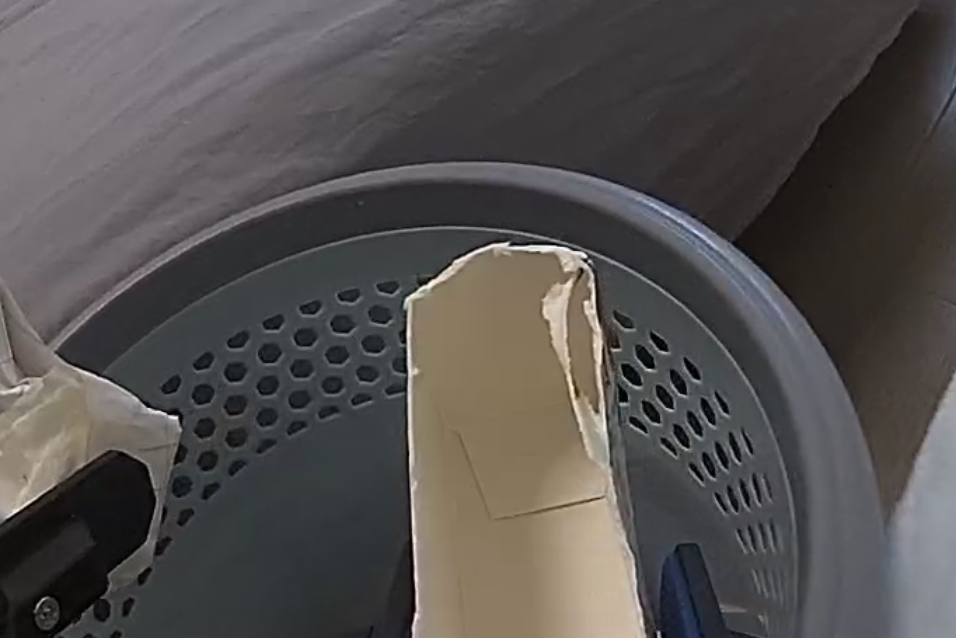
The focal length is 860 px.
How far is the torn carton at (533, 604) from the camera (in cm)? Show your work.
Actual size: about 2.6 cm
Edge pixels: (412, 622), (639, 589)
Size in pixels = sqrt((639 - 412)^2 + (622 - 589)^2) = 229 px
Distance = focal length * actual size / size in pixels = 860 * 2.6 / 229 = 9.8 cm
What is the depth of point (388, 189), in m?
0.267
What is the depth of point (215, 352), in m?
0.292
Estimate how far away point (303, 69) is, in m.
0.340
